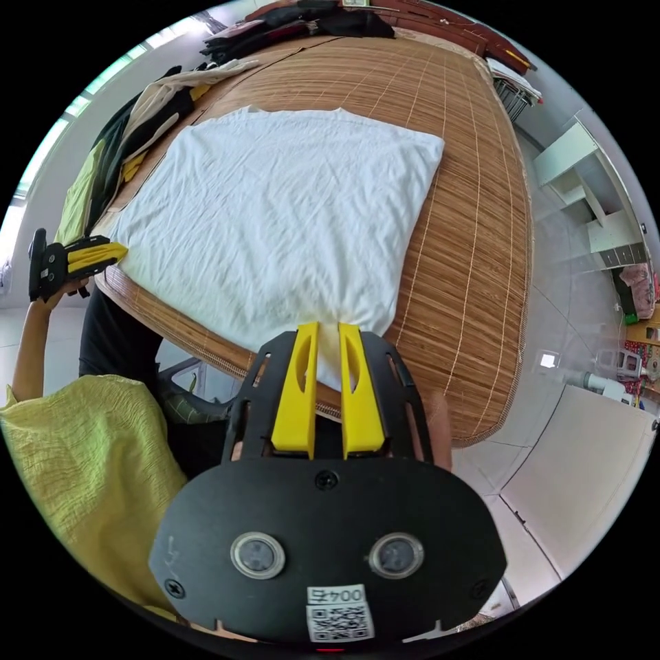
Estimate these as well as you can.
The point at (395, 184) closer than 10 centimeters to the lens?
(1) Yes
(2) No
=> 2
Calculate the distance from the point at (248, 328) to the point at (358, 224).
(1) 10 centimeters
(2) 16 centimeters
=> 2
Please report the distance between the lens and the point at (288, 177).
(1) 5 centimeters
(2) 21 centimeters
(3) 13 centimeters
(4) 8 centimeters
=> 2
